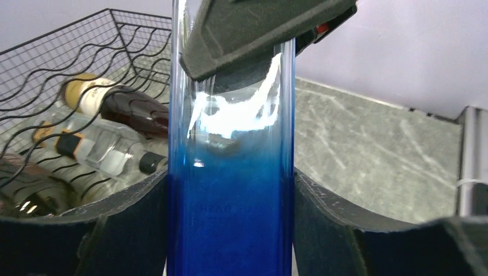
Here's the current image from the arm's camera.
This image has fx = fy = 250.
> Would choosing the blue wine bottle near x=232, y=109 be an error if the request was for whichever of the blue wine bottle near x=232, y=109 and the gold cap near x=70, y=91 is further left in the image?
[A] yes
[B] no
A
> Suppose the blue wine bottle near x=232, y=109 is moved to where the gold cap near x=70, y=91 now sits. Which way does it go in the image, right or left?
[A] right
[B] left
B
